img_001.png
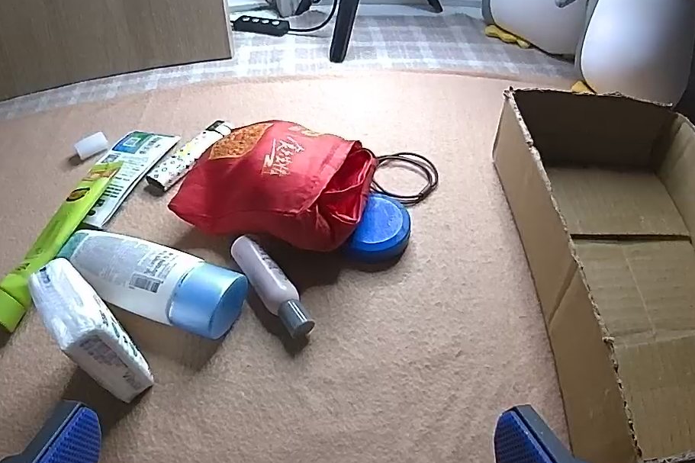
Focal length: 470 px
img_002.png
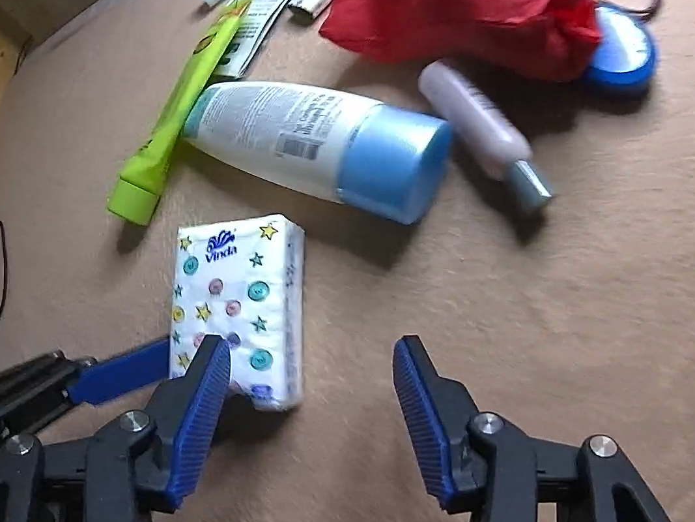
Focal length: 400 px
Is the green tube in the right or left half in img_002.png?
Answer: left
